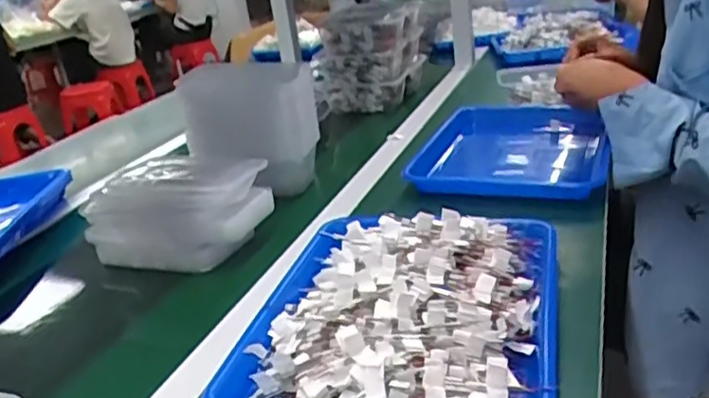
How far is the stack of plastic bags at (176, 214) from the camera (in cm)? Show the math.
Opposite edges: (82, 208), (267, 217)
Real span ~ 22.4 cm
Span in the image = sqrt((267 - 82)**2 + (217 - 208)**2) = 185 px
Focal length ~ 670 px
Distance from the camera = focal length * real span / span in the image = 670 * 22.4 / 185 = 81.1 cm
